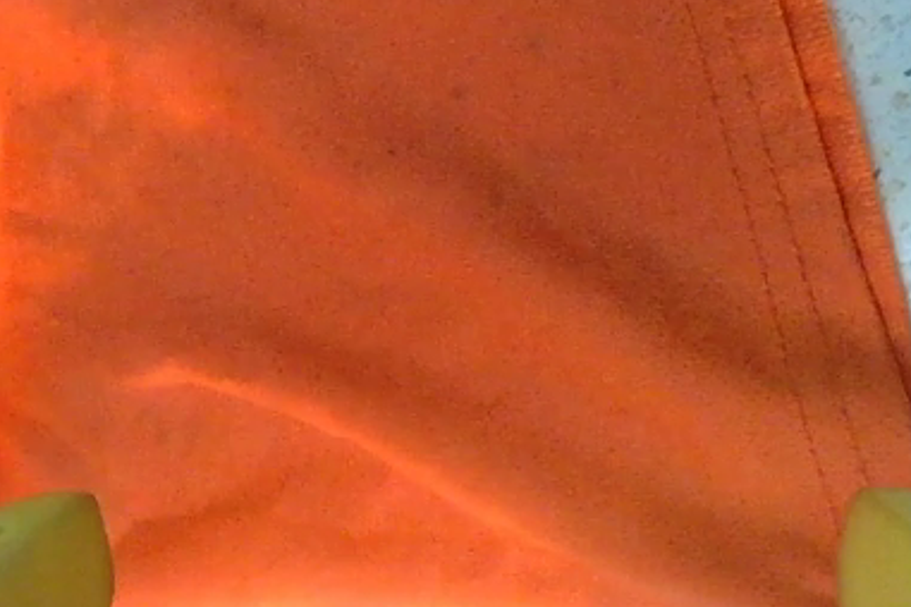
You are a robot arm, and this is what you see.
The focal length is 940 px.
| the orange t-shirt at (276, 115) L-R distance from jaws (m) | 0.043 left |
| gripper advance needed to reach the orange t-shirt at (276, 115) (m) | 0.129 |
